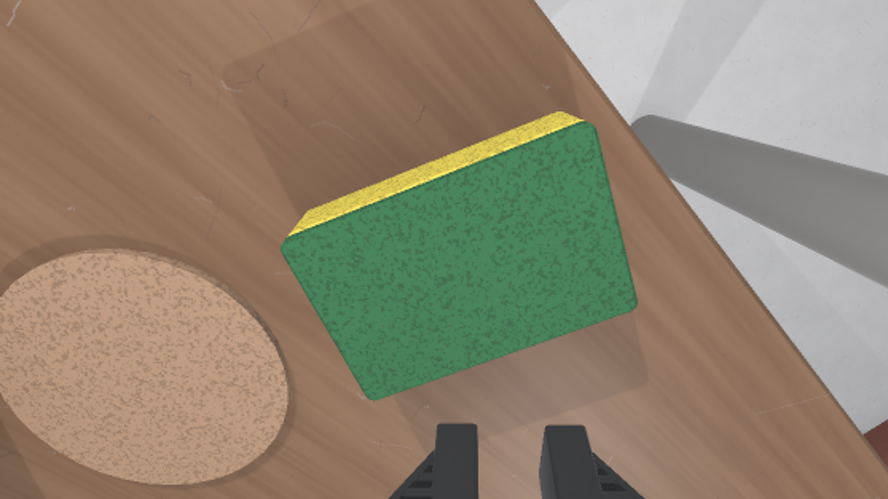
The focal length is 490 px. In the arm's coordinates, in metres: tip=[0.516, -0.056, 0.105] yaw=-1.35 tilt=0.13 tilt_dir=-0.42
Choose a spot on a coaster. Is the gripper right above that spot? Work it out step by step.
Coaster: at (139, 365)
Where the gripper would land: (488, 347)
Offset right in the image ~ -0.125 m
Offset up in the image ~ -0.022 m
Image right, in the arm's axes = (cos(yaw), sin(yaw)) = (cos(-1.35), sin(-1.35)) = (0.219, -0.976)
Image up, in the arm's axes = (-sin(yaw), cos(yaw)) = (0.976, 0.219)
Move = offset right * image right + offset up * image up = -0.125 * (0.219, -0.976) + (-0.022) * (0.976, 0.219) = (-0.049, 0.117) m
New position = tip + move = (0.516, -0.056) + (-0.049, 0.117) = (0.467, 0.061) m
Length of the move = sqrt((-0.049)**2 + 0.117**2) = 0.127 m
Lined up (within 0.02 m)? 0.127 >= 0.02, so no
